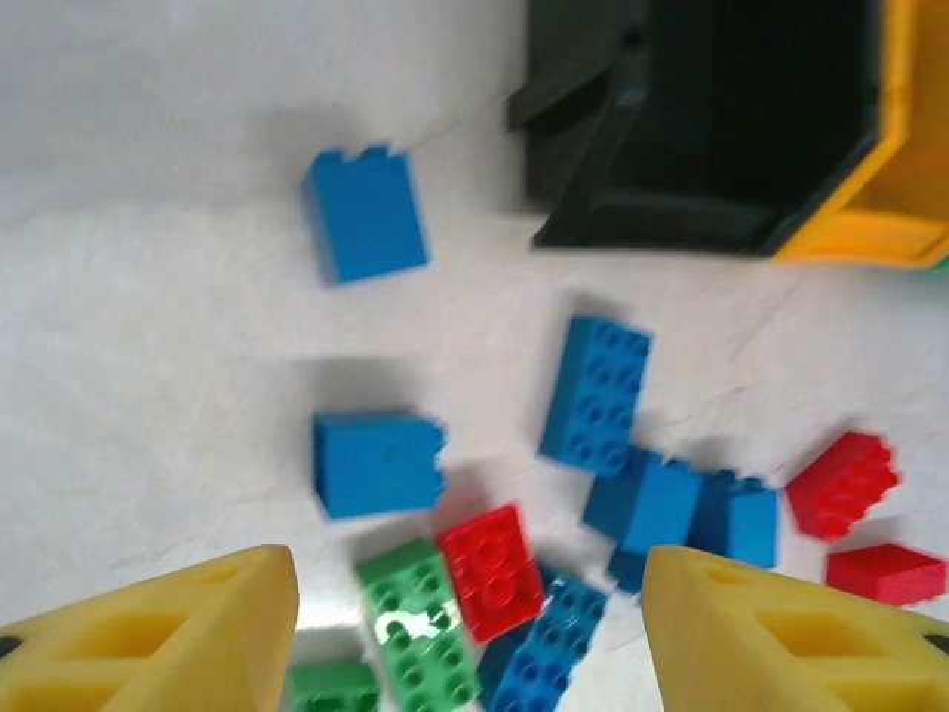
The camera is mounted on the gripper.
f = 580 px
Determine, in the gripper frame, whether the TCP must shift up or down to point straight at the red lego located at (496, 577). Down
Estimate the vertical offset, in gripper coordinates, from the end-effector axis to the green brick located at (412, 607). 105 mm down
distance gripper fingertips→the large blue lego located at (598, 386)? 159 mm
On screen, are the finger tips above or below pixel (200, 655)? Above
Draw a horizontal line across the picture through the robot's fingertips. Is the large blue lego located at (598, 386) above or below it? Above
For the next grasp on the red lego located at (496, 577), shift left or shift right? Right
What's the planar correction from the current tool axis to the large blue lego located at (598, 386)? 54 mm right / 43 mm down
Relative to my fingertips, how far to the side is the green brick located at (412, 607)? 20 mm left
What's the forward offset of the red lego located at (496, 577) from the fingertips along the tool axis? 98 mm
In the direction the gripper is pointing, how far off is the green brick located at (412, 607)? 85 mm
